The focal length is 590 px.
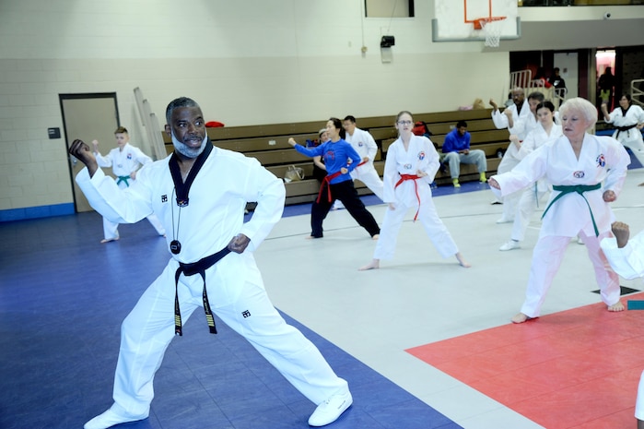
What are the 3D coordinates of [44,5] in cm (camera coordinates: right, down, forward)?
(-534, -401, 1135)

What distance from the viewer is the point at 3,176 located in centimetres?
1155

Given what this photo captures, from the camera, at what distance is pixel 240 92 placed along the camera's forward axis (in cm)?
1312

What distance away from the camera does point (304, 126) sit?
43.3 ft

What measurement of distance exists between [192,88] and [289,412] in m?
10.6

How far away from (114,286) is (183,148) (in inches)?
144

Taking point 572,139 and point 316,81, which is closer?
point 572,139

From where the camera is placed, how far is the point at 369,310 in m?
4.67

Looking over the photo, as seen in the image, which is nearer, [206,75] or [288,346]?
[288,346]

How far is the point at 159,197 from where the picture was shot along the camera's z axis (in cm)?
284

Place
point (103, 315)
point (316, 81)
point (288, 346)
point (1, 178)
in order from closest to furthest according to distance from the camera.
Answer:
point (288, 346)
point (103, 315)
point (1, 178)
point (316, 81)

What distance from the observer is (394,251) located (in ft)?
21.1

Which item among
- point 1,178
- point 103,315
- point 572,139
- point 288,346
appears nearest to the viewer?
point 288,346

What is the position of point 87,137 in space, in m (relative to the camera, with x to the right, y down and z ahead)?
(-4.81, -1.59, 12.12)

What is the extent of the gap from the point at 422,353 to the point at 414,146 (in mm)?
2560

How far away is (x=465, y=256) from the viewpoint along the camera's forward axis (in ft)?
20.5

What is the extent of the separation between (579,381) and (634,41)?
666 inches

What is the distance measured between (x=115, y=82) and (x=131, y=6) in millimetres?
1555

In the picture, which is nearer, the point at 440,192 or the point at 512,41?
the point at 440,192

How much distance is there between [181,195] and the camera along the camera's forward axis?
9.03 feet

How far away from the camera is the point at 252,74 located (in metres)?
13.1

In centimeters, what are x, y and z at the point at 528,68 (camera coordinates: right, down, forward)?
(632, -446, 1806)

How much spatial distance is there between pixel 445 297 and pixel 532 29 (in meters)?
13.1
